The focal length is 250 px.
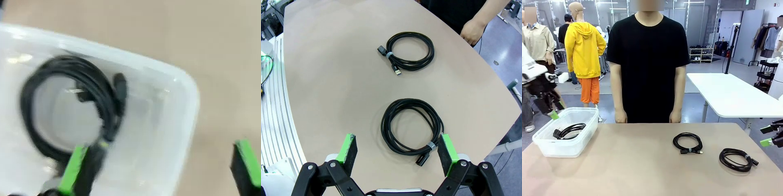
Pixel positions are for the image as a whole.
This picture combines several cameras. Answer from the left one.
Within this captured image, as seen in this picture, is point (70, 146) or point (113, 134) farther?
point (70, 146)

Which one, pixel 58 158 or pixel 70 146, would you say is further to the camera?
pixel 70 146

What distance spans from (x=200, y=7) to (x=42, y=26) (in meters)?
0.258

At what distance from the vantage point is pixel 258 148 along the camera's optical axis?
36.6 cm

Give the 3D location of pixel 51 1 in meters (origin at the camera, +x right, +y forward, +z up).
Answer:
(-0.134, 0.378, 0.156)

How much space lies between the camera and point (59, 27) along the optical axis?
38.0cm

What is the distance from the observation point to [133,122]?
0.377 metres

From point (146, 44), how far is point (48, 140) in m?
0.220

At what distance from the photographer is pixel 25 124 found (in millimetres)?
343

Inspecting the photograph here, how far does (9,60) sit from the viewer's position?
1.246ft

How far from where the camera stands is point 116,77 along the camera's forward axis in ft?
1.073

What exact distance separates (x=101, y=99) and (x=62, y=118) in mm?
104

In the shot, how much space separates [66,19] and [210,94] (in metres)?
0.258

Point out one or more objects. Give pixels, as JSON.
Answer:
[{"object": "clear plastic container", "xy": [177, 85]}]

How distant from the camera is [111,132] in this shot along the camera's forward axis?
0.325 m

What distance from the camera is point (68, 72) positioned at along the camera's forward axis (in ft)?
1.036

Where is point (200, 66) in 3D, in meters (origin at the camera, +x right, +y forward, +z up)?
(0.107, 0.365, 0.048)

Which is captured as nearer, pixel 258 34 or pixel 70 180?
pixel 70 180
